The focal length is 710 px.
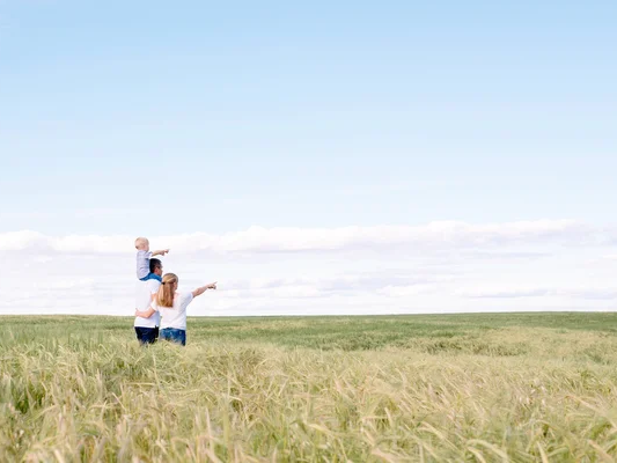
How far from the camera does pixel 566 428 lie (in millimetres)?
4860

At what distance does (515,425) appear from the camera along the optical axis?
16.2 feet

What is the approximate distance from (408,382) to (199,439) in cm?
339

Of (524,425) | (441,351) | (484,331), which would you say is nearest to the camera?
(524,425)

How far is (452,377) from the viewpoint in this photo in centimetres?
826

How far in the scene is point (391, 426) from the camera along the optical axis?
4802 mm

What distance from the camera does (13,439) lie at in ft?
16.2

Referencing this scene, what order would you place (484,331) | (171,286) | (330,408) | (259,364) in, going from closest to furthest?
(330,408)
(259,364)
(171,286)
(484,331)

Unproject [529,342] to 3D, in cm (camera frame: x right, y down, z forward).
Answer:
(634, 317, 2021)

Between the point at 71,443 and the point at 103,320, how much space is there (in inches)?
1236

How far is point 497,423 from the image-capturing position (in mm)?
4655

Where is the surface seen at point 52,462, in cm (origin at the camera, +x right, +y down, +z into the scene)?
(-147, 133, 406)

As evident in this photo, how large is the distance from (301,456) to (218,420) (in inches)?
43.5

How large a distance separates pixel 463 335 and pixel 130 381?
50.8 ft

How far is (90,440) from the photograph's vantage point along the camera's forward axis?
16.0ft

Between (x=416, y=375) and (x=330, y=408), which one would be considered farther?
(x=416, y=375)

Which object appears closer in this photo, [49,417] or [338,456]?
[338,456]

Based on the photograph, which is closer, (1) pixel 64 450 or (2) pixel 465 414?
(1) pixel 64 450

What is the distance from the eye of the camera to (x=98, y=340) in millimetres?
10575

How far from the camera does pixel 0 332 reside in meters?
11.8

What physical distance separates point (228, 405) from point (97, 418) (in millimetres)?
1090

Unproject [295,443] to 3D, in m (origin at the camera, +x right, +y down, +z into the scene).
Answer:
(-0.08, 1.37, 4.56)

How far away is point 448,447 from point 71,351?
6447 millimetres
